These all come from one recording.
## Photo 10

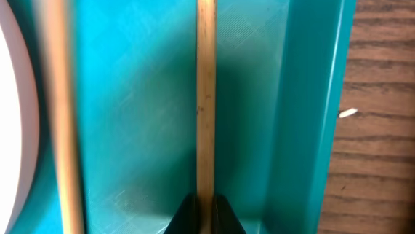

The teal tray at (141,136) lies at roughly 10 centimeters from the camera.
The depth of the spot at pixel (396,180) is 10 centimeters.
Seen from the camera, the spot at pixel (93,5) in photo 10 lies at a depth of 9 centimeters.
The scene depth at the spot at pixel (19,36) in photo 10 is 9 centimeters.
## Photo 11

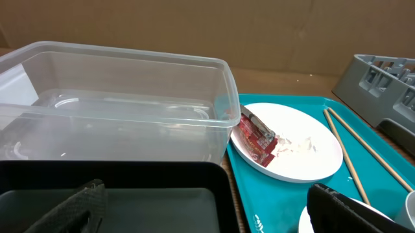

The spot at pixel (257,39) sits 57 centimeters from the camera.
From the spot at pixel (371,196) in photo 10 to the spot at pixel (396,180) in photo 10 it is 1 centimeter.
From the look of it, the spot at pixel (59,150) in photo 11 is 23 centimeters from the camera.
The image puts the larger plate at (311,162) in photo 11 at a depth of 33 centimeters.
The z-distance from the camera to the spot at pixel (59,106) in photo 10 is 9 centimeters.
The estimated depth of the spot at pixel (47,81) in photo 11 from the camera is 35 centimeters.
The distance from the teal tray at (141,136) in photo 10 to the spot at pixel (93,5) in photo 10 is 5 centimeters.
